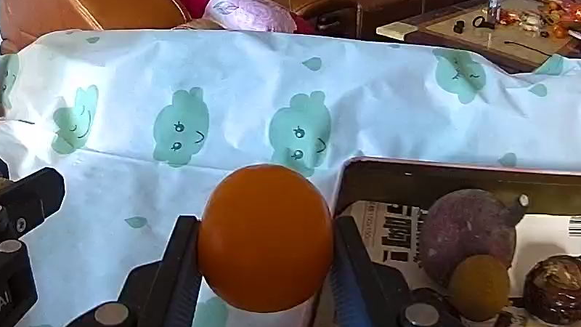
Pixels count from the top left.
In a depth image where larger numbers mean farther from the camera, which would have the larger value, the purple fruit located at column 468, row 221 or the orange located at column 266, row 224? the purple fruit
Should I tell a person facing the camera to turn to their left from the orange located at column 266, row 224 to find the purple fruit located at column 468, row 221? yes
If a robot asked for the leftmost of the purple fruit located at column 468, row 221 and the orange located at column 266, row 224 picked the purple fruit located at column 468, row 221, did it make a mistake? yes
